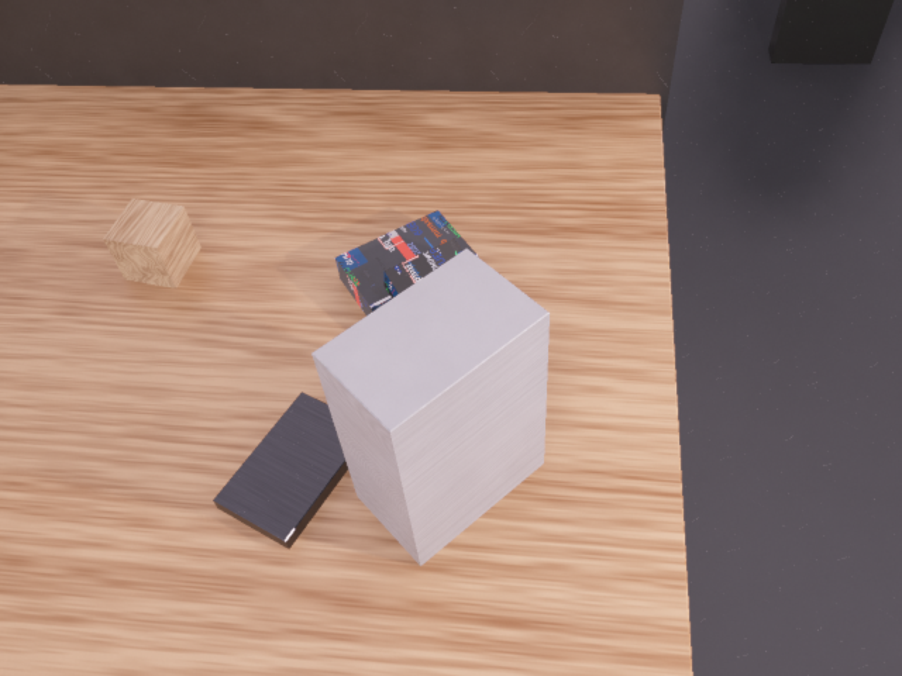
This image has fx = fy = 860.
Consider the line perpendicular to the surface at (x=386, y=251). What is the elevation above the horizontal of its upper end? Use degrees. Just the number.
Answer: 90
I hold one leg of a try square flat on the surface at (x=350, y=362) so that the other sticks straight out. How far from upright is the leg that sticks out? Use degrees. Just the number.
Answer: 0
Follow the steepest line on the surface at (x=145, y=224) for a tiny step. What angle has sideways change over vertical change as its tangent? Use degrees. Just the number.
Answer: 90
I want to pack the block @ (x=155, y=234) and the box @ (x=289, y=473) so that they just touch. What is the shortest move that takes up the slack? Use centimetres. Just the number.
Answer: 20.5
